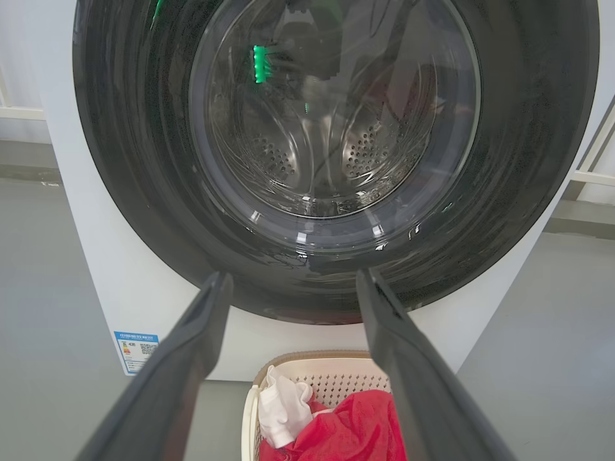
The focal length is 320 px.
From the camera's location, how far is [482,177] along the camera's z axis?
1.045ft

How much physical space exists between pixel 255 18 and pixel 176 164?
158mm

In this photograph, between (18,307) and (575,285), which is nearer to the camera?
(18,307)

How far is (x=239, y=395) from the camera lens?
0.535 m

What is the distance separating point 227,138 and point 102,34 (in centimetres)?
14.0

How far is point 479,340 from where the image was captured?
698mm

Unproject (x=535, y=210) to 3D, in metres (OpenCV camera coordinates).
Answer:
(0.240, -0.021, 0.325)

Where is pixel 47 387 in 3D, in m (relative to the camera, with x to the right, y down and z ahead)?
(-0.435, 0.263, 0.504)

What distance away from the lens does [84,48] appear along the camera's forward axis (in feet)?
0.746

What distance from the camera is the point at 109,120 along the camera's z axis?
0.270 meters

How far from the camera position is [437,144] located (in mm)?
342

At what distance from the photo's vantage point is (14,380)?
504 mm

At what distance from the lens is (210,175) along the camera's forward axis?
1.129 ft

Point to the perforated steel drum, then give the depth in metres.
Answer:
[368,145], 0.361 metres

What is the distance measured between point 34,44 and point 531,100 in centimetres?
44.1

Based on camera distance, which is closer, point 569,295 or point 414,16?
point 414,16

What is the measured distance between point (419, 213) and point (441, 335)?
0.746 feet

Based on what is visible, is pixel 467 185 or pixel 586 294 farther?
pixel 586 294
